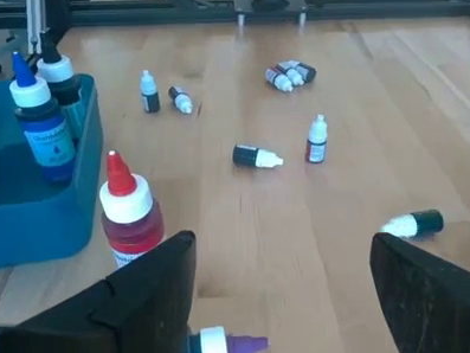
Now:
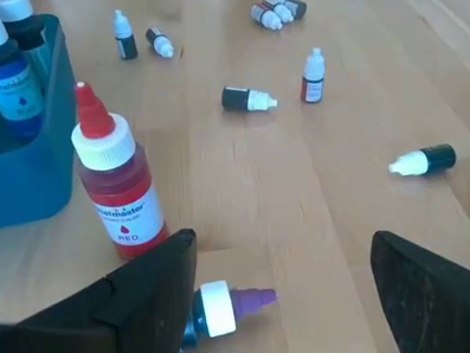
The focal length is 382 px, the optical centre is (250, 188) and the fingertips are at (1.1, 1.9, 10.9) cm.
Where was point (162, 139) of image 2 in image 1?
[176, 189]
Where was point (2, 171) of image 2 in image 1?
[35, 215]
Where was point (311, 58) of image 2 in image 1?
[316, 124]
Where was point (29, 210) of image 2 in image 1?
[52, 249]
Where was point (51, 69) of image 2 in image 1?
[84, 125]
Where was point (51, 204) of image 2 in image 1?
[72, 245]
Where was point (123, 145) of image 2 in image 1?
[142, 203]
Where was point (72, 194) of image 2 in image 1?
[92, 237]
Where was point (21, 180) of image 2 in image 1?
[50, 223]
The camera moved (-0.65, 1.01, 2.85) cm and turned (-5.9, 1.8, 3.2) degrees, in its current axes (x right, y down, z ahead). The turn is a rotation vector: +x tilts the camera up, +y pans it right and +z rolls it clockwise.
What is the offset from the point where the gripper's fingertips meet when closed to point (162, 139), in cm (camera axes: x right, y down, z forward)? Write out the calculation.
Same point in image 1: (176, 189)
Lens distortion: small
Corrected for the turn = (176, 189) rotated by (5.9, -1.8, -3.2) degrees = (162, 154)
Parallax in y = 154 - 139 = 15 px
Pixels from centre = 154 - 188 = -34 px
Depth = (focal length * move down - pixels from centre * move ahead) / parallax = (382 * 1.01 - (-34) * 2.85) / 15 = (385.82 - (-96.9)) / 15 = 482.72 / 15 = 32.2 cm
Right of the camera = (x - centre x) * depth / focal length = (162 - 250) * 32.2 / 382 = -7.4 cm
Down from the camera = (y - centre y) * depth / focal length = (139 - 188) * 32.2 / 382 = -4.1 cm
Offset = (right, down, depth) - fingertips = (-7.4, -4.1, 32.2) - (1.1, 1.9, 10.9) = (-8.5, -6.0, 21.3) cm
Between the fingers? no
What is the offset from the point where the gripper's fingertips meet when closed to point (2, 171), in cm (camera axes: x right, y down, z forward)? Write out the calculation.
Same point in image 1: (35, 215)
Lens distortion: small
Corrected for the turn = (35, 215) rotated by (5.9, -1.8, -3.2) degrees = (21, 188)
Parallax in x = 21 - 2 = 19 px
Pixels from centre = 21 - 250 = -229 px
Depth = (focal length * move right - pixels from centre * move ahead) / parallax = (382 * (-0.65) - (-229) * 2.85) / 19 = (-248.3 - (-652.65)) / 19 = 404.35 / 19 = 21.3 cm
Right of the camera: about -14.0 cm
Down from the camera: about -1.0 cm
Offset = (right, down, depth) - fingertips = (-14.0, -1.0, 21.3) - (1.1, 1.9, 10.9) = (-15.1, -2.9, 10.4) cm
Between the fingers? no
